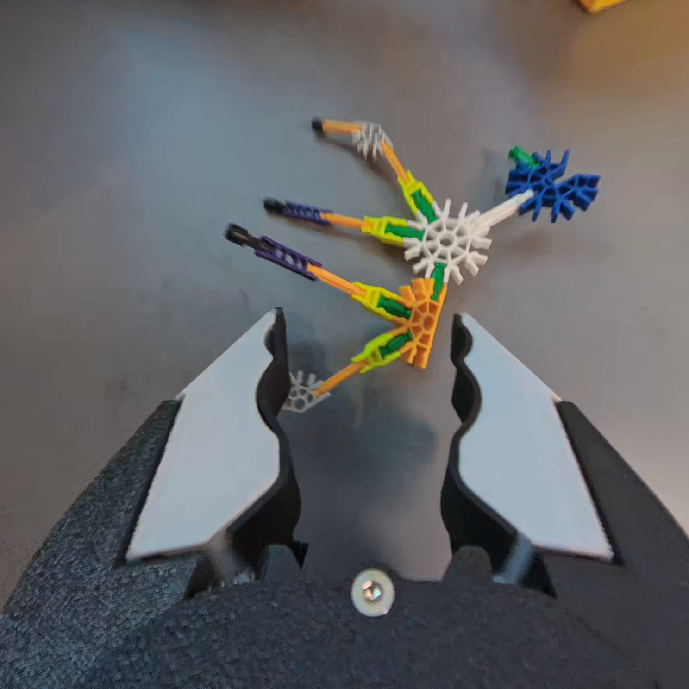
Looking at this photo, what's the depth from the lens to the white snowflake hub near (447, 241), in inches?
About 6.4 in.
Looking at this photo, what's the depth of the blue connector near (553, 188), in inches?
About 6.2 in.
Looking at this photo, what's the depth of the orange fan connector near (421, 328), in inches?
About 5.7 in.
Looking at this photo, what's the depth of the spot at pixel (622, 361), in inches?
About 6.3 in.
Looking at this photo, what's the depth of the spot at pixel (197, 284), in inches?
About 6.8 in.
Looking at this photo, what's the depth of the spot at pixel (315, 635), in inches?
About 1.8 in.
